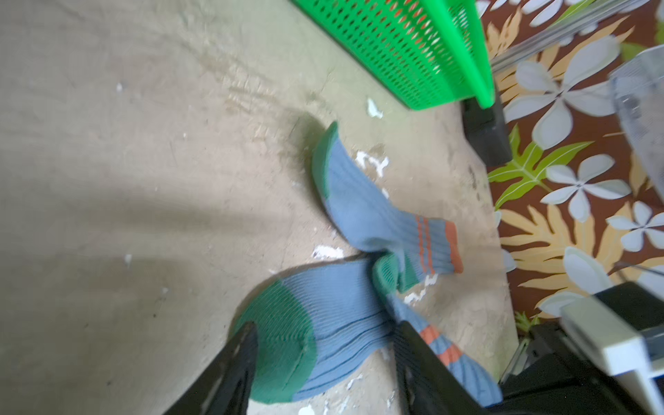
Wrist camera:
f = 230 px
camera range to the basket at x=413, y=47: 23 cm
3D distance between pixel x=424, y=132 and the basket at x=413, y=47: 17 cm
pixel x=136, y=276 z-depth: 10 cm
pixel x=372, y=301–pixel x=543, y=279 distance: 66 cm
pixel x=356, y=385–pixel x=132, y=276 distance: 17 cm
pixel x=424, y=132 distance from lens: 38 cm
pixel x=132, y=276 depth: 10 cm
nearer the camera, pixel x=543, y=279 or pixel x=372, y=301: Pixel x=372, y=301
